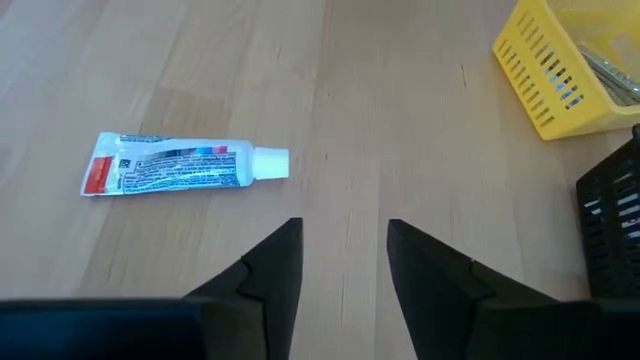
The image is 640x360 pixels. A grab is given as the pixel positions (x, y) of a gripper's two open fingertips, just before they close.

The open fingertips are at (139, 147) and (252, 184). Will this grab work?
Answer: No

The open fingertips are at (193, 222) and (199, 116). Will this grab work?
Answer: Yes

